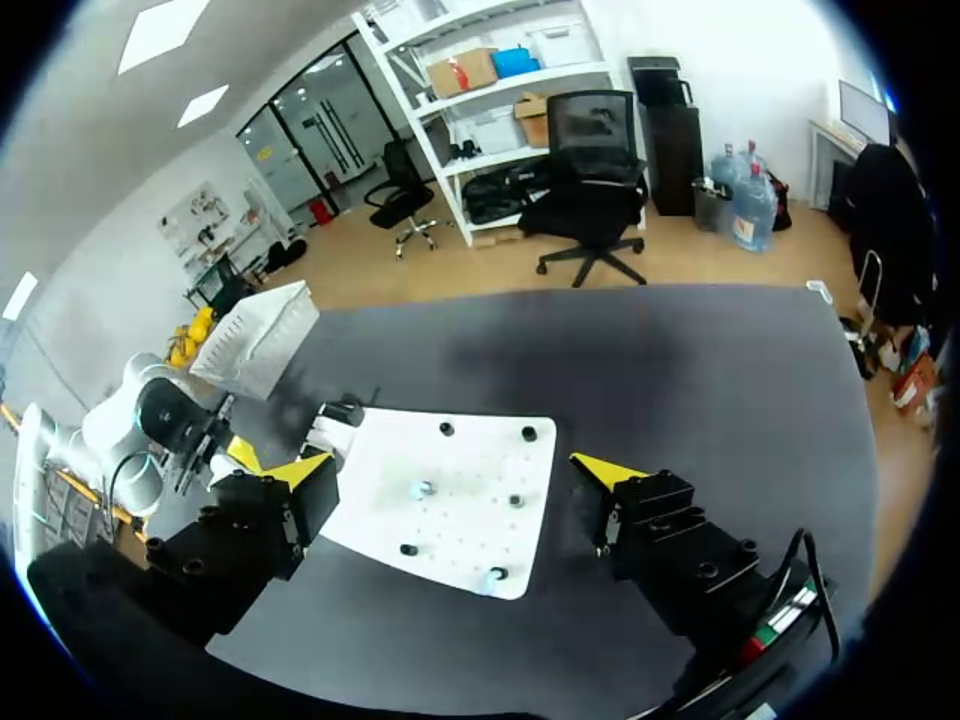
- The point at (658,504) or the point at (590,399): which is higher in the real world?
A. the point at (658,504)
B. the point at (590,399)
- A. the point at (658,504)
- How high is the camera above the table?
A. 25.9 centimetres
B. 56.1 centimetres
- A. 25.9 centimetres
